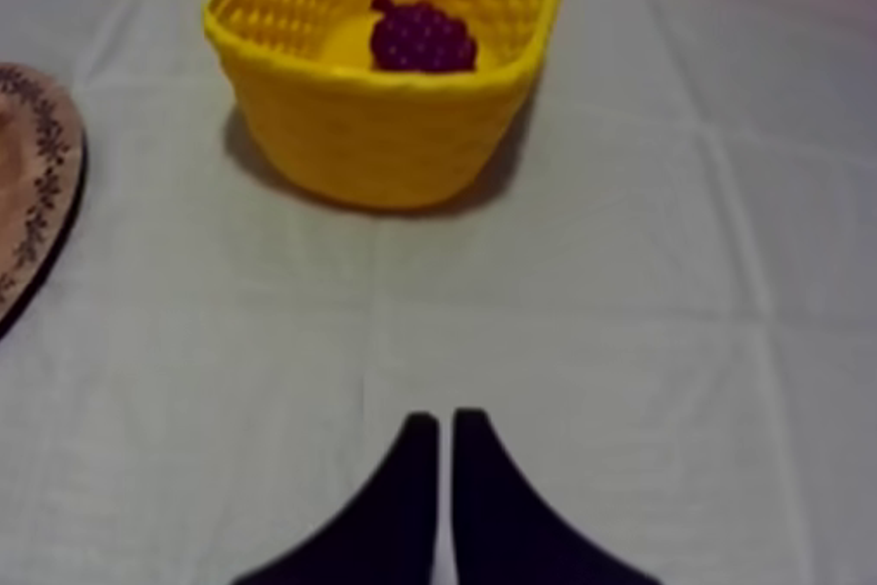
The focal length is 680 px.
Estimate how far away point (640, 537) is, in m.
0.282
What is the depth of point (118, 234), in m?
0.353
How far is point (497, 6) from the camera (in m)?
0.432
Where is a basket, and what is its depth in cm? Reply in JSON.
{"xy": [374, 134], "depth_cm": 31.3}
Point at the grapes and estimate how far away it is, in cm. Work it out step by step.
Position in the image: (424, 35)
Edges: (372, 31), (471, 37)
Apparent size = √((471 − 372)² + (37 − 31)²) = 99 px
Actual size ≈ 6.5 cm
Depth = focal length × actual size ÷ apparent size = 680 × 6.5 ÷ 99 = 44.6 cm
